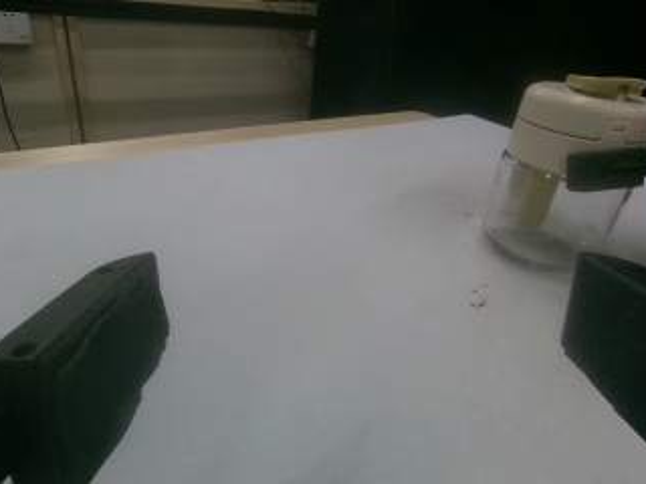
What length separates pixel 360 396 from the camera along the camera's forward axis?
0.635 ft

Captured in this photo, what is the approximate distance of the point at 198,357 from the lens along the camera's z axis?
19.8cm

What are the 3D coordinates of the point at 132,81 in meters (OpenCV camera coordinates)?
(-0.613, -0.514, 1.394)

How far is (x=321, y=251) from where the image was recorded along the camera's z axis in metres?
0.30

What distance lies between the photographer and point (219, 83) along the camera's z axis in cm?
157.0

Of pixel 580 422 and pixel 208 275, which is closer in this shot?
pixel 580 422

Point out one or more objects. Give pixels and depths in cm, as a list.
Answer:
- pale yellow tube (531, 198): 29.2 cm

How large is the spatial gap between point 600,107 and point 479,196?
16.6 centimetres

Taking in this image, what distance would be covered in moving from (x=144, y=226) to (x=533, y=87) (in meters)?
0.28

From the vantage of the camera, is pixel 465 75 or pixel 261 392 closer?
pixel 261 392

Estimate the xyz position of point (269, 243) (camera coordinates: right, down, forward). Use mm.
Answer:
(-37, 1, 298)

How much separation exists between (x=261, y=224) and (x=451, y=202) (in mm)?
181

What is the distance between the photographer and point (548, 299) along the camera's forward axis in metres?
0.28

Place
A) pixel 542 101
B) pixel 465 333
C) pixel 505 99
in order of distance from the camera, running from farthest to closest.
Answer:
pixel 505 99, pixel 542 101, pixel 465 333

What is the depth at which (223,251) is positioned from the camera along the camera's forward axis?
0.28 meters

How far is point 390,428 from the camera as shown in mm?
181

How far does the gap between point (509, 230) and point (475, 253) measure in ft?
0.10

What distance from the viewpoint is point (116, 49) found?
4.347ft
